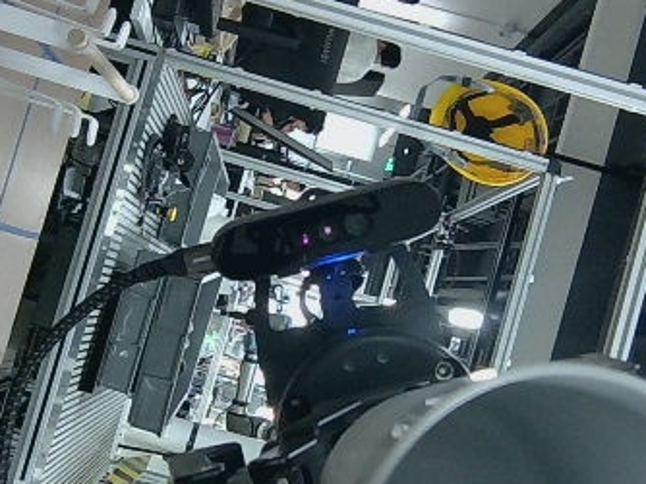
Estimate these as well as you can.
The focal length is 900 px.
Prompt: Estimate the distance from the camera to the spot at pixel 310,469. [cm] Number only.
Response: 22.9

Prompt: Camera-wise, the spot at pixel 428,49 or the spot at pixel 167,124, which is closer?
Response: spot at pixel 428,49

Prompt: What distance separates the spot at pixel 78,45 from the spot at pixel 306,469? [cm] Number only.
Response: 54.9

